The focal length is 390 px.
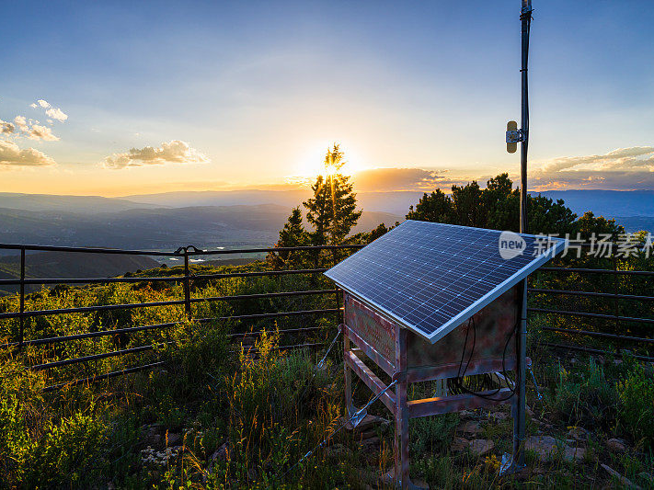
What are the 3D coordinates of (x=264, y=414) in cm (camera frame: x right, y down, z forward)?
(-58, 159, 363)

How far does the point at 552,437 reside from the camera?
3.67 m

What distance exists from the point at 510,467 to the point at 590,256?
961 cm

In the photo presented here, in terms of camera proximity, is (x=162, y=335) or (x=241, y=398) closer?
(x=241, y=398)

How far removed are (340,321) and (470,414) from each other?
245 centimetres

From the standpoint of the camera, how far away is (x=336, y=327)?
20.1 feet

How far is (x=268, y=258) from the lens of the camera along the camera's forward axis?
26199 mm

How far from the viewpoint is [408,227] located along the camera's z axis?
4570 mm

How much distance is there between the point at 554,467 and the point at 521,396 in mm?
599

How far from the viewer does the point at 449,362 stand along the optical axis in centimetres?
284

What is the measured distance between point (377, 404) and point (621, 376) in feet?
9.78

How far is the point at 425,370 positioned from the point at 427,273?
30.5 inches

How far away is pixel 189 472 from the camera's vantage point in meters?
3.08

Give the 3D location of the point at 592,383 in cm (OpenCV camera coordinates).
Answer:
(296, 155, 422)

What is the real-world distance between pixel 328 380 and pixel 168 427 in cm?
169

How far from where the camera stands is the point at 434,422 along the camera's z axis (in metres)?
3.73

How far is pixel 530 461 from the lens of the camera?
10.4 feet

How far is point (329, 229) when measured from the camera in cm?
4979

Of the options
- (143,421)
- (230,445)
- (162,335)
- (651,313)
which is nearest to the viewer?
(230,445)

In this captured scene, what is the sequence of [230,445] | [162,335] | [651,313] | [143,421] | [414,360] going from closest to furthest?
[414,360] → [230,445] → [143,421] → [162,335] → [651,313]

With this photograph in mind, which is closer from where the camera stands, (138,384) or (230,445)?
(230,445)

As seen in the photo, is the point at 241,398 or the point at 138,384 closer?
the point at 241,398

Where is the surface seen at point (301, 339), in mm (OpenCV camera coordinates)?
(-427, 1596, 6482)
